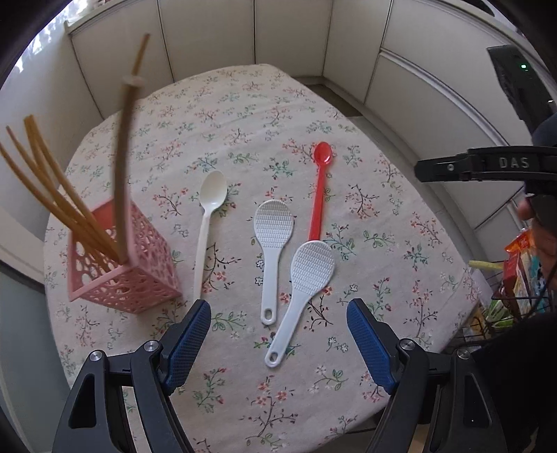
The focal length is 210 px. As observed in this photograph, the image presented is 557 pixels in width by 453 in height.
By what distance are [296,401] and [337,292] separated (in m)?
0.12

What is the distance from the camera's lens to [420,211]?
26.8cm

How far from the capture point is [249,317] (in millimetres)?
204

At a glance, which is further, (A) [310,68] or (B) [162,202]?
(A) [310,68]

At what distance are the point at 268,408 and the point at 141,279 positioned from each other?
0.545 feet

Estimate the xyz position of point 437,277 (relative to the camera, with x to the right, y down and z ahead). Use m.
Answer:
(0.209, 0.044, 0.227)

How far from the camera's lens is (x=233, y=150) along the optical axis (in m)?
0.30

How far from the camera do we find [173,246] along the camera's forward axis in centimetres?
23.1

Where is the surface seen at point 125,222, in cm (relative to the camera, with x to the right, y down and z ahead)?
(-11.3, -1.7, 12.8)

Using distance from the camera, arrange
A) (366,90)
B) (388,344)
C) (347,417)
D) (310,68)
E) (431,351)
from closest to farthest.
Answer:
(388,344) → (347,417) → (431,351) → (366,90) → (310,68)

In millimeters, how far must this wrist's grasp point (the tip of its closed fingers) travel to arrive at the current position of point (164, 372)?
83

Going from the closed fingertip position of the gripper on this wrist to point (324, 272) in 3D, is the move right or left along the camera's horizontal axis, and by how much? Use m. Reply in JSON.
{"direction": "right", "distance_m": 0.048}

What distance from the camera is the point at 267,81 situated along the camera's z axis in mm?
417

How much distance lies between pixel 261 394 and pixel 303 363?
0.05 meters

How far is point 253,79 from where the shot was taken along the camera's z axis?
0.42 metres

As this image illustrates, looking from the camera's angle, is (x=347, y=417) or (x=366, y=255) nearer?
(x=347, y=417)

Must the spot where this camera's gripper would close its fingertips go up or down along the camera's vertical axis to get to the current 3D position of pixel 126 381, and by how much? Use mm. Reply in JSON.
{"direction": "down", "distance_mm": 19}

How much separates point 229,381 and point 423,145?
3.015 ft

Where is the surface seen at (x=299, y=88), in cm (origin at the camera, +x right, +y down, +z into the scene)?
(4.6, -36.0, 39.8)

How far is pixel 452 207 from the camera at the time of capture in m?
0.63

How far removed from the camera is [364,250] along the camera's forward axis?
240 millimetres

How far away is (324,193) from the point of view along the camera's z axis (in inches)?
10.67

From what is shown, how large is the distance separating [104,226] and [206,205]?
0.13 metres

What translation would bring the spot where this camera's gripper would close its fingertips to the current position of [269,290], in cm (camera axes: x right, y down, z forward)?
(-1.0, 1.2, 8.5)

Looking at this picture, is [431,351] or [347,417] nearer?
[347,417]

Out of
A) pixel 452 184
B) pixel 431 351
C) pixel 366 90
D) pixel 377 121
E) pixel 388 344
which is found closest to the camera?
pixel 388 344

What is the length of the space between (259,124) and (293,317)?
31.4 centimetres
